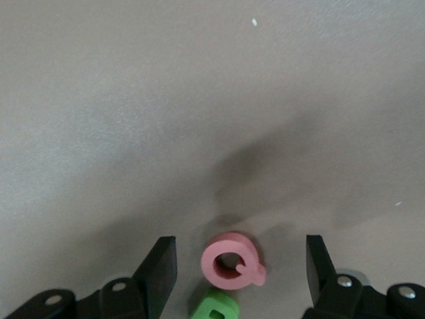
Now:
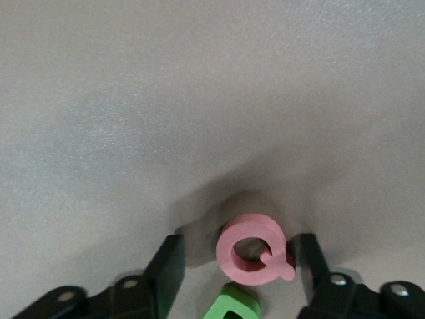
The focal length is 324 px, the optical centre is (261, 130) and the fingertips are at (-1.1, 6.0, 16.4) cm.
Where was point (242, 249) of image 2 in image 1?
[222, 261]
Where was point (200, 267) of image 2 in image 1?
[189, 274]
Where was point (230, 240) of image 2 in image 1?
[212, 253]
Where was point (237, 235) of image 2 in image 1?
[218, 250]
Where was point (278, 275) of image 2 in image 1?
[251, 281]
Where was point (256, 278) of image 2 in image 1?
[234, 284]
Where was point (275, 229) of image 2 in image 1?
[248, 246]
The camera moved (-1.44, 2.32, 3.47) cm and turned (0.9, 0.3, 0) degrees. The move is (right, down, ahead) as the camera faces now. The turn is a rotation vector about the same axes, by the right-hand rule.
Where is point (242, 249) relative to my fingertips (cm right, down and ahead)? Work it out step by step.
In image 1: (222, 261)
Lens distortion: small
Corrected for the turn = (222, 261) rotated by (-0.9, -0.3, 0) degrees = (220, 267)
Disparity in x = 220 - 242 = -22 px
Pixels from centre = 220 - 261 = -41 px
Depth = (focal length * move right - pixels from centre * move ahead) / disparity = (324 * (-1.44) - (-41) * 3.47) / (-22) = (-466.56 - (-142.27)) / (-22) = -324.29 / (-22) = 14.7 cm
Right of the camera = (x - centre x) * depth / focal length = (242 - 261) * 14.7 / 324 = -0.9 cm
Down from the camera = (y - centre y) * depth / focal length = (249 - 130) * 14.7 / 324 = 5.4 cm
Offset = (right, down, depth) - fingertips = (-0.9, 5.4, 14.7) - (-1.1, 6.0, 16.4) = (0.2, -0.6, -1.7) cm
Between the fingers? yes
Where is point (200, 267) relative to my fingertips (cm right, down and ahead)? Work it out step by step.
In image 1: (189, 274)
Lens distortion: small
Corrected for the turn = (189, 274) rotated by (-0.9, -0.3, 0) degrees = (187, 280)
Disparity in x = 187 - 200 = -13 px
Pixels from centre = 187 - 261 = -74 px
Depth = (focal length * move right - pixels from centre * move ahead) / disparity = (324 * (-1.44) - (-74) * 3.47) / (-13) = (-466.56 - (-256.78)) / (-13) = -209.78 / (-13) = 16.1 cm
Right of the camera = (x - centre x) * depth / focal length = (200 - 261) * 16.1 / 324 = -3.0 cm
Down from the camera = (y - centre y) * depth / focal length = (267 - 130) * 16.1 / 324 = 6.8 cm
Offset = (right, down, depth) - fingertips = (-3.0, 6.8, 16.1) - (-1.1, 6.0, 16.4) = (-1.9, 0.8, -0.3) cm
Between the fingers? yes
